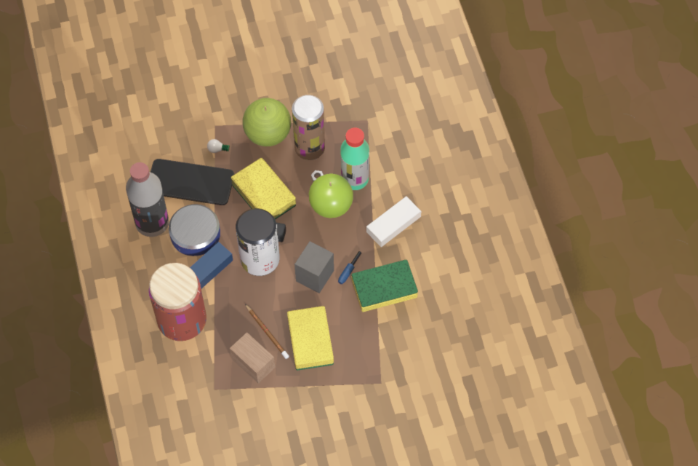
i need the depth for the plug at [348, 269]
Use a full sentence.
From the lens, the plug at [348, 269] is about 8.3 feet away.
What depth does the camera see the can at [257, 242] at? Use a full sentence.
The can at [257, 242] appears at a camera distance of 7.9 feet.
Identify whichever of the spot at [15, 52] and the sponge at [310, 338] lies farther from the camera. Use a full sentence.
Of the spot at [15, 52] and the sponge at [310, 338], the one farther from the camera is the spot at [15, 52].
